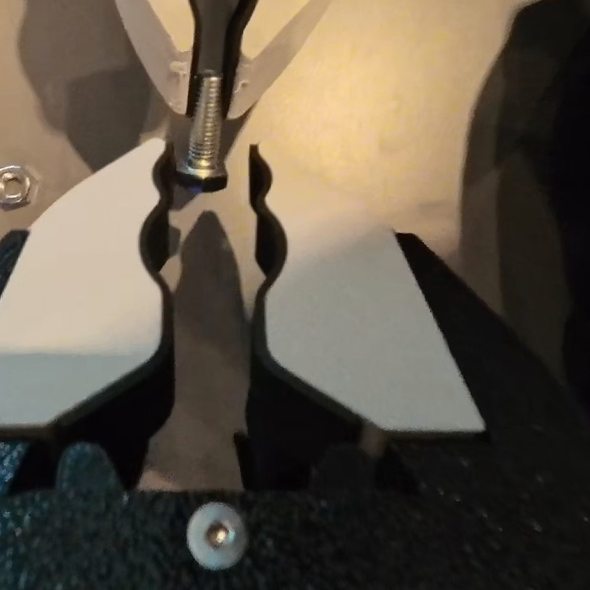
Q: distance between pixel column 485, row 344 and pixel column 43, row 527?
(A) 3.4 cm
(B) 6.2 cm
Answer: (B)
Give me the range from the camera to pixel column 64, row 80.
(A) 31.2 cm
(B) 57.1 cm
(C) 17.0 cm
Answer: (C)
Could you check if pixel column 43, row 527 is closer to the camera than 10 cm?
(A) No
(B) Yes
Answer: (B)
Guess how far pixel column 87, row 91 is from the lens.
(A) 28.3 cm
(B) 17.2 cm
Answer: (B)
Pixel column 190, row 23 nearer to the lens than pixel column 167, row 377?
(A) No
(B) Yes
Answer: (A)
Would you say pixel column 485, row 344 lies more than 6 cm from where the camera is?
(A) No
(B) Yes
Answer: (B)
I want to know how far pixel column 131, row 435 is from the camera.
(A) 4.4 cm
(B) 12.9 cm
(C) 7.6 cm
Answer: (C)
